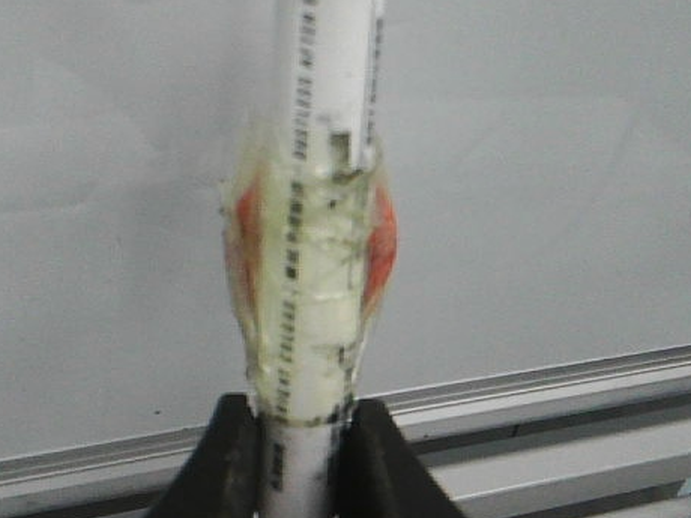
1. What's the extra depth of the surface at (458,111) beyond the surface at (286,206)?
2.4 in
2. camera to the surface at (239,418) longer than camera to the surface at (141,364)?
no
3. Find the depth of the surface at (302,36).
3.3 in
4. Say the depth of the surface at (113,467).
7.6 in
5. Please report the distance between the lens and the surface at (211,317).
6.7 in
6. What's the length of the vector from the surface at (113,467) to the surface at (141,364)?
1.5 in
